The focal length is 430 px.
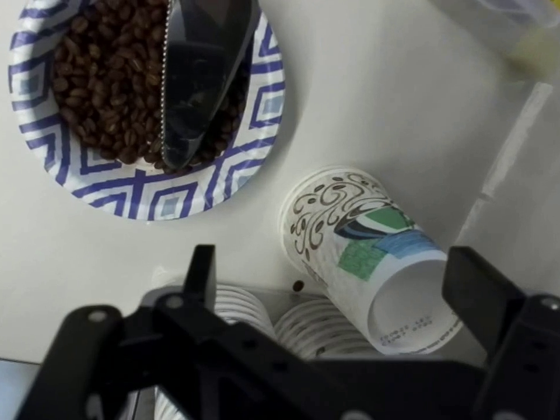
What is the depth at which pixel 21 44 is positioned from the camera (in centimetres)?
20.6

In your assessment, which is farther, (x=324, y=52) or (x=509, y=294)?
(x=324, y=52)

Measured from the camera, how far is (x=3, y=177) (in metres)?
0.258

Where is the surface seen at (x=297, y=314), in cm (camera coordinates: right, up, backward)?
(1.3, -8.3, -33.9)

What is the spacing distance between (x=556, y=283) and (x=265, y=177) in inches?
12.10

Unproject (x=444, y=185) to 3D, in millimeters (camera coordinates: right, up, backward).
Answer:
(129, 19, -350)

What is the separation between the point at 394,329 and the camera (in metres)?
0.234

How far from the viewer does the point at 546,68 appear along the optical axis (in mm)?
297

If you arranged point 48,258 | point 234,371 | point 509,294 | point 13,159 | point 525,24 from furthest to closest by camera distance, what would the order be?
point 48,258 > point 13,159 > point 525,24 > point 509,294 > point 234,371

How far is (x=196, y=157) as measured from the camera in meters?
0.274

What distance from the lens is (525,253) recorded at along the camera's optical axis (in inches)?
15.69

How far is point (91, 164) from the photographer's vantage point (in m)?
0.251

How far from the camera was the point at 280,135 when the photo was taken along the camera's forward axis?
0.973 feet

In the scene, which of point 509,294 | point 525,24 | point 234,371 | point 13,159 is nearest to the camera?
point 234,371

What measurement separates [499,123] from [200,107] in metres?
0.236

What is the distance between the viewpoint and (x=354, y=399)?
0.075 meters

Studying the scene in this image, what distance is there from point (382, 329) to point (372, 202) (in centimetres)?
7.6

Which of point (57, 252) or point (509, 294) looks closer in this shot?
point (509, 294)

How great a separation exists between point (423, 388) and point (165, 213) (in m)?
0.198

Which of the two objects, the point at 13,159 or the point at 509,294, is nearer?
the point at 509,294

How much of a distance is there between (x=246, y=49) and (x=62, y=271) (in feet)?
0.640

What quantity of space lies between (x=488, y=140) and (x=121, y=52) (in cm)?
27.5

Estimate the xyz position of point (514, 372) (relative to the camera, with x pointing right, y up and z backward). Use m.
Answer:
(0.045, -0.031, -0.086)
